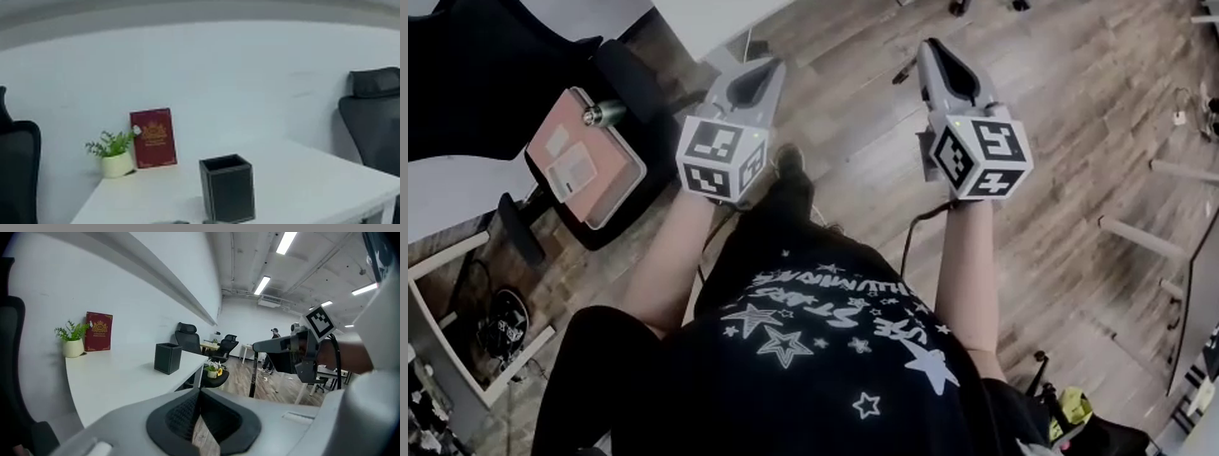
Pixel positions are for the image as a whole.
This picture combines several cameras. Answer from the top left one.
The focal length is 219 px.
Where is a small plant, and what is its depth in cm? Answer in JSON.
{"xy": [114, 149], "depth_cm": 78.7}
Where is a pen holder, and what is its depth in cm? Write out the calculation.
Location: (226, 188)
Edges: (202, 191), (253, 187)
Size in the image = sqrt((253 - 202)^2 + (191 - 187)^2) = 51 px
Physical size: about 9.5 cm
Distance = focal length * physical size / size in the image = 219 * 9.5 / 51 = 40.8 cm
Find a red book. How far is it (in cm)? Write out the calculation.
Location: (154, 136)
Edges: (132, 141), (173, 136)
Size in the image = sqrt((173 - 132)^2 + (141 - 136)^2) = 41 px
Physical size: about 16.4 cm
Distance = focal length * physical size / size in the image = 219 * 16.4 / 41 = 87.6 cm
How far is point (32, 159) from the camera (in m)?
0.669
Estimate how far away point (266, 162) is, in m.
0.726
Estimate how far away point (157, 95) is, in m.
0.894
